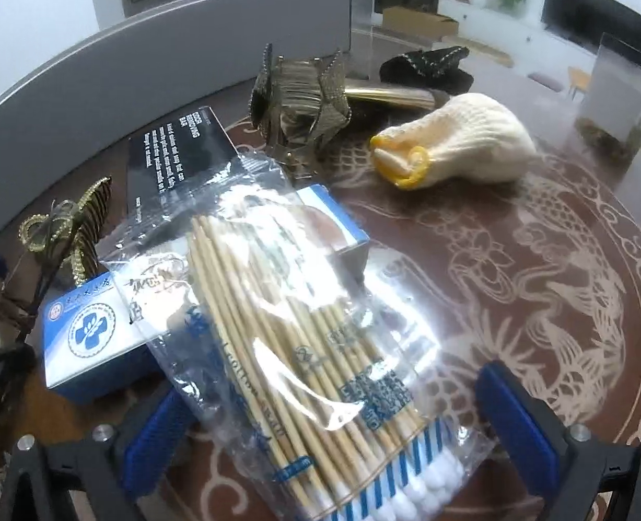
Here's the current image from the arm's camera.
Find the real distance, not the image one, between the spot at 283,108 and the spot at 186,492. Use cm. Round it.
About 19 centimetres.
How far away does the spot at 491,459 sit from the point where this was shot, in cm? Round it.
That's 9 centimetres.
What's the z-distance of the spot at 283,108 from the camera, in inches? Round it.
7 inches, roughly.
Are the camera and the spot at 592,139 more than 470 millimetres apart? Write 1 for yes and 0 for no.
0
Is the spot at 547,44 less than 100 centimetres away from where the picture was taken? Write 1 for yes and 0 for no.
0
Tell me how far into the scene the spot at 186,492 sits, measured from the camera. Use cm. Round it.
Roughly 9 centimetres.
